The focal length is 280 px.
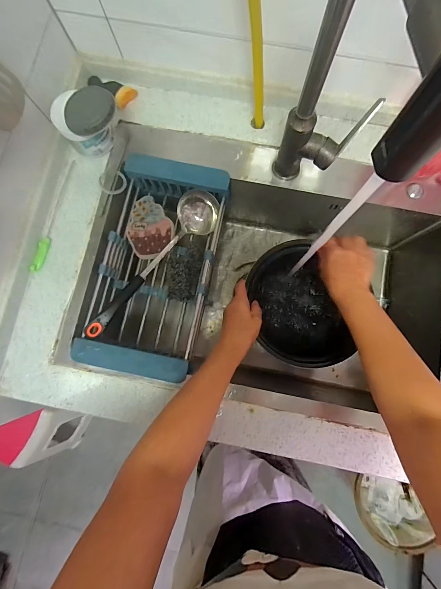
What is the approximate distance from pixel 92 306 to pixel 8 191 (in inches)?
8.48

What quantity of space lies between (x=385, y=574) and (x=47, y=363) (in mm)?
1278

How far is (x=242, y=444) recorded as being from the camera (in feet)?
1.456

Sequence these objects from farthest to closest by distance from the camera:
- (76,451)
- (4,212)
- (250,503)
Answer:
(76,451), (250,503), (4,212)

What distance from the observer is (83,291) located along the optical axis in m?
0.494

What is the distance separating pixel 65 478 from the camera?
1239 millimetres

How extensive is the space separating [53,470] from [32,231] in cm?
115.6

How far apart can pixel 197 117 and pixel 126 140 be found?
0.458ft

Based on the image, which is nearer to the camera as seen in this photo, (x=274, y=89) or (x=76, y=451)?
(x=274, y=89)

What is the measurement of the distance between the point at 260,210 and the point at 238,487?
609 mm

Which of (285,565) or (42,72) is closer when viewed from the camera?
(285,565)

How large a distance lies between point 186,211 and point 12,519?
1426mm

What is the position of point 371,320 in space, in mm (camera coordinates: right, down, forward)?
(213, 36, 393)

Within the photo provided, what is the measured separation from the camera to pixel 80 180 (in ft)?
1.695

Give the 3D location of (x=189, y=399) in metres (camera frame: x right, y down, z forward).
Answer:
(-0.041, 0.140, 0.390)

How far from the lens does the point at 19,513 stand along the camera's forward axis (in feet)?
3.853

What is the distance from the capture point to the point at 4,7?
373 mm

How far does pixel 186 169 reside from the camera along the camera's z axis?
1.699 feet

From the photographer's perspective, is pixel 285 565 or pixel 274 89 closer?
pixel 285 565

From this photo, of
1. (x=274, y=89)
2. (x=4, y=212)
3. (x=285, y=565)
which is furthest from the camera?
(x=274, y=89)

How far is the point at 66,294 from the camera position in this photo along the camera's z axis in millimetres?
488

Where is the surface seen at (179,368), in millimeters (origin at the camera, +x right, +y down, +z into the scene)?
(-65, 117, 460)

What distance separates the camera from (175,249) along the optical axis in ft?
1.861
